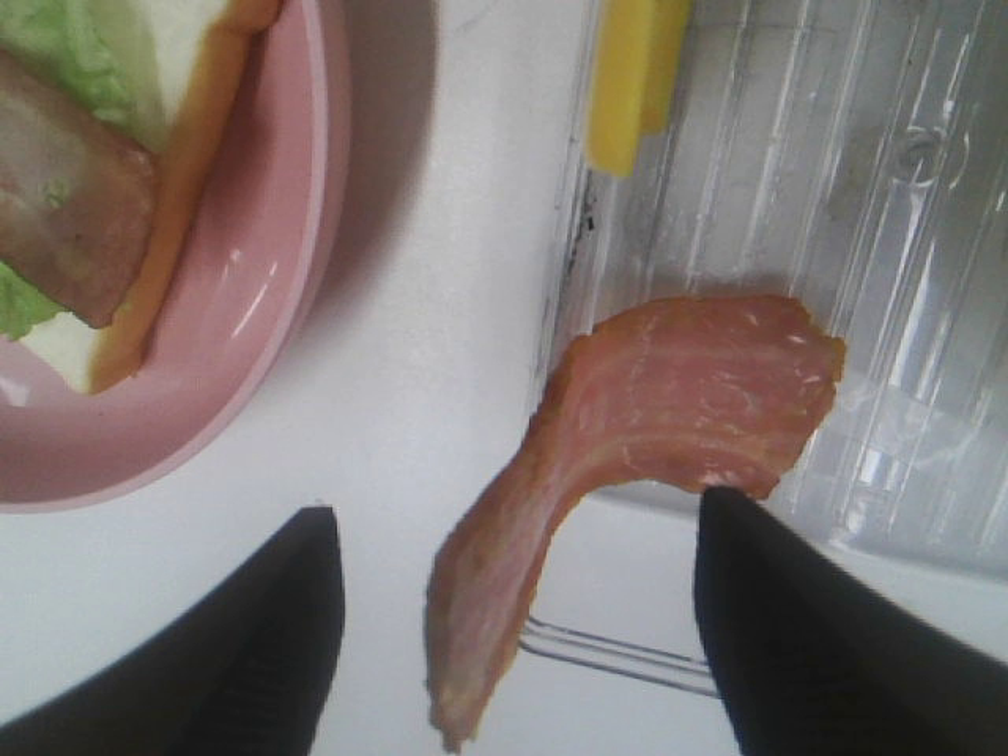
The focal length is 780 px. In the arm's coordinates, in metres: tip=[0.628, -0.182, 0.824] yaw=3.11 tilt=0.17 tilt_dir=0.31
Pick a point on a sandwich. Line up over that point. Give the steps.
Sandwich: at (117, 87)
Going straight down, the gripper lands at: (505, 553)
Gap right in the picture: about -0.087 m
Gap up in the picture: about 0.059 m
Picture right, in the arm's axes = (cos(yaw), sin(yaw)) = (cos(3.11), sin(3.11)) = (-1.000, 0.032)
Picture up, in the arm's axes = (-sin(yaw), cos(yaw)) = (-0.032, -1.000)
Move = gap right * picture right + gap up * picture up = -0.087 * (-1.000, 0.032) + 0.059 * (-0.032, -1.000) = (0.085, -0.062) m
Goal = tip + move = (0.628, -0.182) + (0.085, -0.062) = (0.713, -0.244) m
Distance to move = sqrt(0.085^2 + (-0.062)^2) = 0.105 m
Lined up before moving (within 0.02 m)? 0.105 >= 0.02, so no
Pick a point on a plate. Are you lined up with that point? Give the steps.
Plate: at (74, 449)
Going straight down, the gripper lands at: (505, 553)
Gap right in the picture: about -0.119 m
Gap up in the picture: about -0.031 m (measured in the arm's xy plane; from this camera angle, the point appears above the landing spot)
Picture right, in the arm's axes = (cos(yaw), sin(yaw)) = (cos(3.11), sin(3.11)) = (-1.000, 0.032)
Picture up, in the arm's axes = (-sin(yaw), cos(yaw)) = (-0.032, -1.000)
Move = gap right * picture right + gap up * picture up = -0.119 * (-1.000, 0.032) + (-0.031) * (-0.032, -1.000) = (0.120, 0.027) m
Goal = tip + move = (0.628, -0.182) + (0.120, 0.027) = (0.748, -0.155) m
Distance to move = sqrt(0.120^2 + 0.027^2) = 0.123 m
Lined up (within 0.02 m)? 0.123 >= 0.02, so no
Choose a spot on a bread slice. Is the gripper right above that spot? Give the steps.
Bread slice: at (200, 38)
Going straight down, the gripper lands at: (505, 553)
Gap right in the picture: about -0.071 m
Gap up in the picture: about 0.069 m
Picture right, in the arm's axes = (cos(yaw), sin(yaw)) = (cos(3.11), sin(3.11)) = (-1.000, 0.032)
Picture up, in the arm's axes = (-sin(yaw), cos(yaw)) = (-0.032, -1.000)
Move = gap right * picture right + gap up * picture up = -0.071 * (-1.000, 0.032) + 0.069 * (-0.032, -1.000) = (0.069, -0.071) m
Goal = tip + move = (0.628, -0.182) + (0.069, -0.071) = (0.697, -0.253) m
Distance to move = sqrt(0.069^2 + (-0.071)^2) = 0.099 m
Lined up (within 0.02 m)? 0.099 >= 0.02, so no
